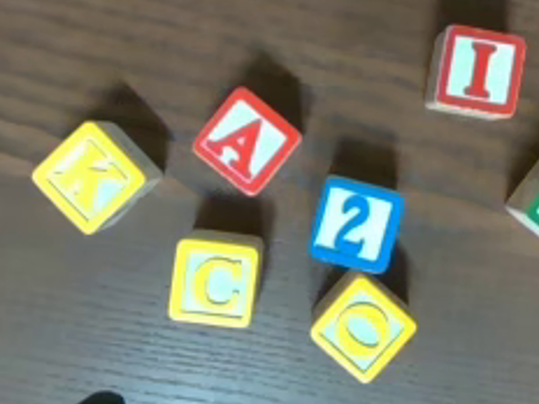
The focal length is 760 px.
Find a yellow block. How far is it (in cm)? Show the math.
Position in the image: (365, 328)
Endpoints: (329, 293), (393, 357)
Size in pixels = sqrt((393 - 329)^2 + (357 - 293)^2) = 91 px
Actual size ≈ 3.3 cm
Distance from the camera = focal length * actual size / size in pixels = 760 * 3.3 / 91 = 27.6 cm
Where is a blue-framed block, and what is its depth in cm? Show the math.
Position in the image: (340, 254)
Endpoints: (346, 267), (367, 184)
Size in pixels = sqrt((367 - 346)^2 + (267 - 184)^2) = 86 px
Actual size ≈ 3.1 cm
Distance from the camera = focal length * actual size / size in pixels = 760 * 3.1 / 86 = 27.4 cm
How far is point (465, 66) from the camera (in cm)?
27.7
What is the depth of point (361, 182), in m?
0.28
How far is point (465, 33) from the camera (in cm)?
27.6
